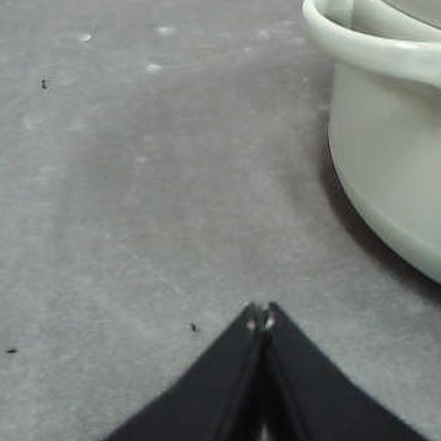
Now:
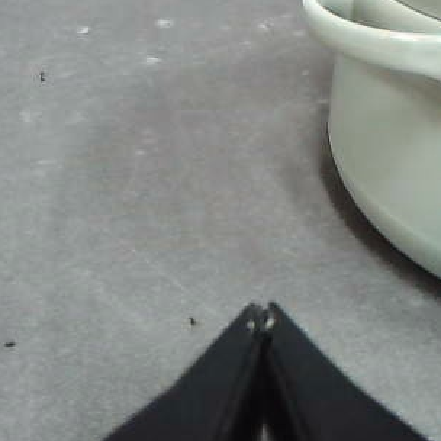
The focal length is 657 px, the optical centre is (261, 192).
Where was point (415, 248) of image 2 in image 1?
[415, 254]
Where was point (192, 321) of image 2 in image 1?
[193, 327]
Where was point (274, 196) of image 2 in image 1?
[275, 203]
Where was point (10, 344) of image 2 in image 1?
[12, 351]
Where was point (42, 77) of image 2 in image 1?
[44, 85]
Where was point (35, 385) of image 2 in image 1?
[37, 391]
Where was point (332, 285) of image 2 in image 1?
[333, 291]
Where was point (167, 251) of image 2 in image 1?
[168, 258]
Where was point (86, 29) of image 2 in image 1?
[87, 37]
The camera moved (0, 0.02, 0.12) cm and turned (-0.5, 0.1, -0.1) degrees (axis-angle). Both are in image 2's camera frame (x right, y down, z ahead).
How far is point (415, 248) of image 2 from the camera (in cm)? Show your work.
Match in image 1: (415, 254)
Lens distortion: small
Corrected for the turn = (415, 254) rotated by (0.5, -0.1, 0.1) degrees = (414, 248)
Disparity in x = 414 - 415 = -1 px, too small to triangulate
Estimated depth: about 26.7 cm
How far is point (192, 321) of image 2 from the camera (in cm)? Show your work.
Match in image 1: (193, 327)
Lens distortion: small
Corrected for the turn = (193, 327) rotated by (0.5, -0.1, 0.1) degrees = (192, 321)
Disparity in x = 192 - 192 = 0 px, too small to triangulate
Estimated depth: about 27.3 cm
